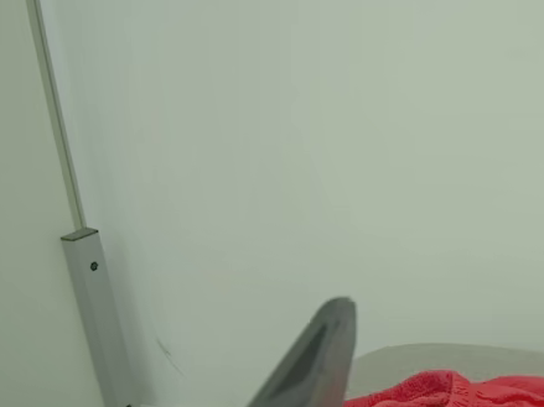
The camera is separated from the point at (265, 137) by 71.4 cm.
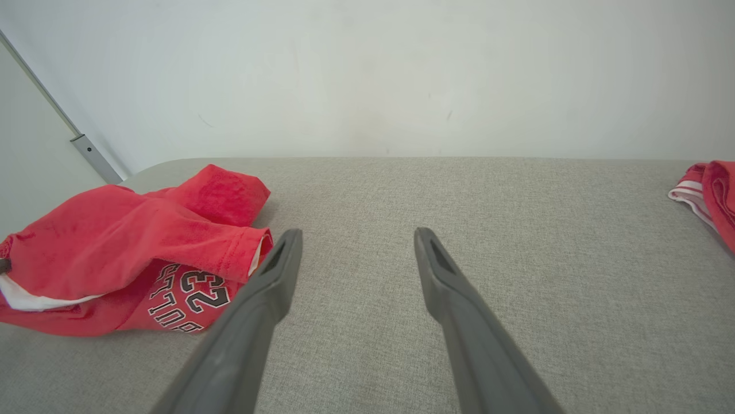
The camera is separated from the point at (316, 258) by 23.9 cm.
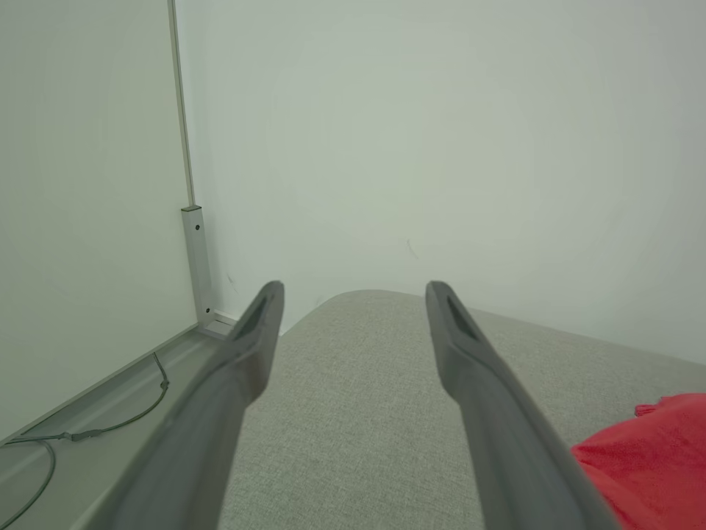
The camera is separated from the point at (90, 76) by 52.8 cm.
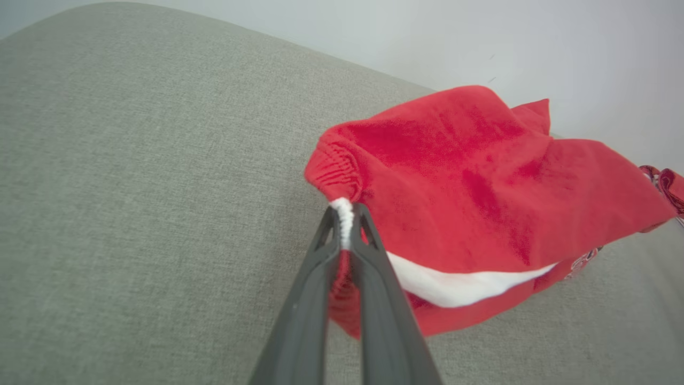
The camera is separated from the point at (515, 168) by 14.4 cm.
